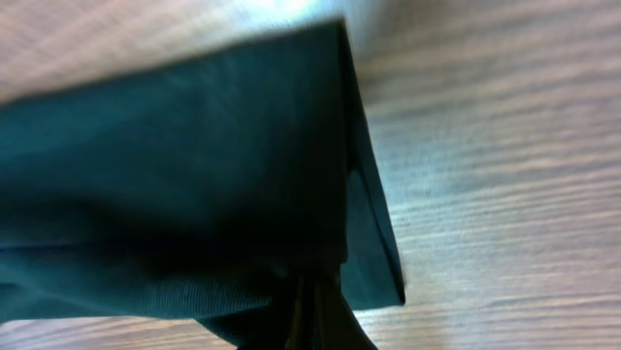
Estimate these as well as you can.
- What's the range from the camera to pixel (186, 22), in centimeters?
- That's 13.0 centimeters.
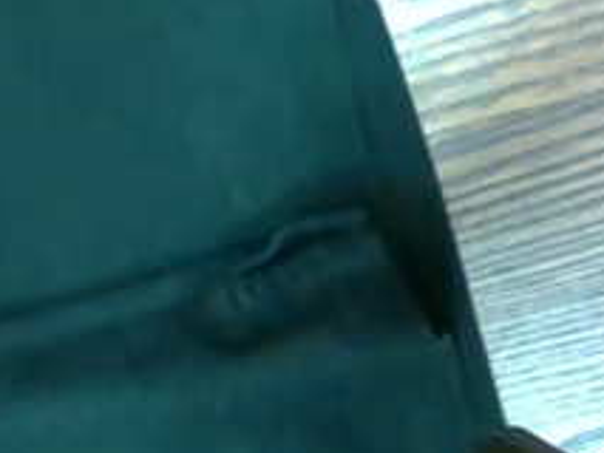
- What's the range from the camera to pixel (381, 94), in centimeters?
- That's 26.5 centimeters.
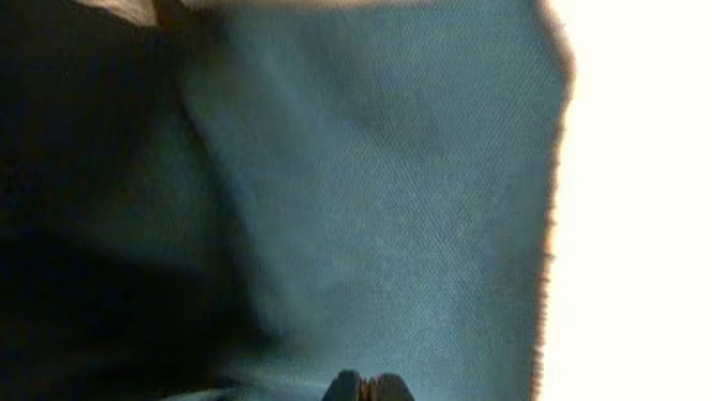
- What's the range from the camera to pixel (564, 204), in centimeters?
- That's 14.6 centimeters.
